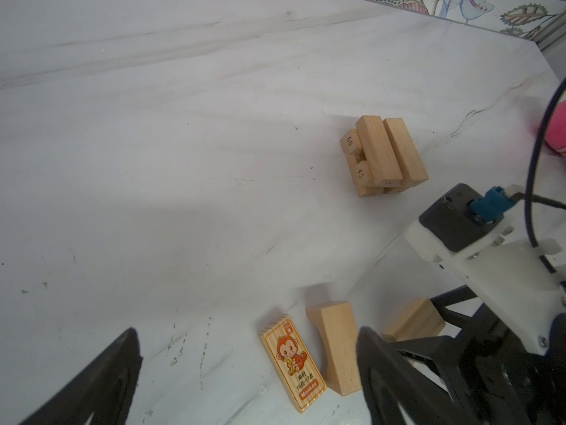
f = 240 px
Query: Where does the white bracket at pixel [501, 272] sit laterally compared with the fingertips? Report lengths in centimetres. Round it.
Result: right by 16
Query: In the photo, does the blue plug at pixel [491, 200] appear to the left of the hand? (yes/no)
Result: no
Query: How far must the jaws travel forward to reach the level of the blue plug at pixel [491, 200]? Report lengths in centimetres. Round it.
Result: 7
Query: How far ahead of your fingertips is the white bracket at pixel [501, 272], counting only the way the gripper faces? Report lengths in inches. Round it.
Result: 2
